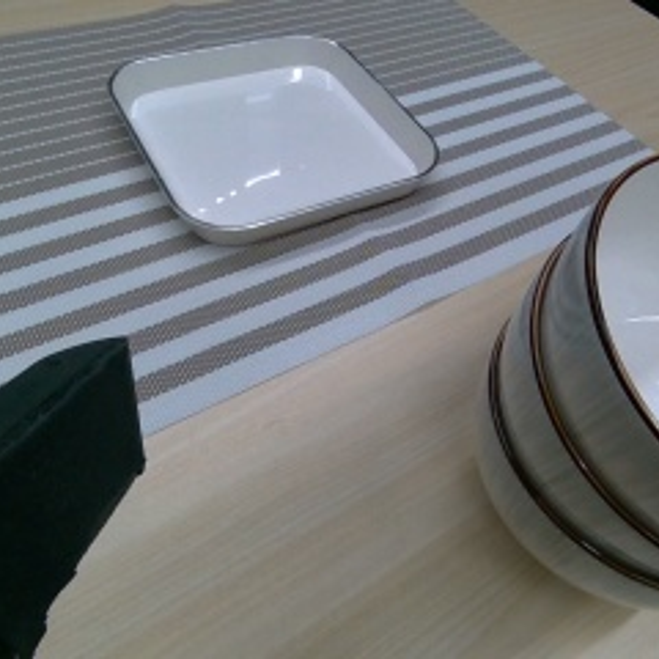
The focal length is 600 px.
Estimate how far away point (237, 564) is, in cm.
20.8
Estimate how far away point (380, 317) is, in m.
0.283
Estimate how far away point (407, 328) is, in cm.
28.1
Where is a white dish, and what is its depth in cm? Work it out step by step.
Pixel: (278, 141)
Endpoints: (153, 164), (384, 93)
Apparent size = sqrt((384 - 153)^2 + (164 - 93)^2) = 242 px
Actual size ≈ 14.6 cm
Distance = focal length * actual size / apparent size = 600 * 14.6 / 242 = 36.2 cm
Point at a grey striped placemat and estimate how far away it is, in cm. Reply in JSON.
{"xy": [6, 251], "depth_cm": 27.3}
